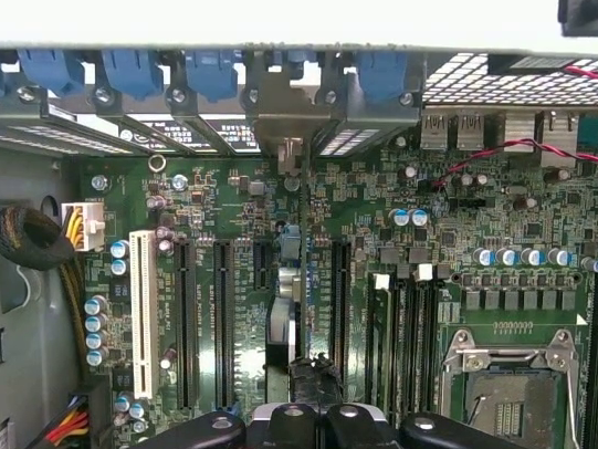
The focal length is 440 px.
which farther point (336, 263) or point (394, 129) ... point (336, 263)
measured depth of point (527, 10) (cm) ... 7.9
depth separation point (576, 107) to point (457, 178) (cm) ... 3.1
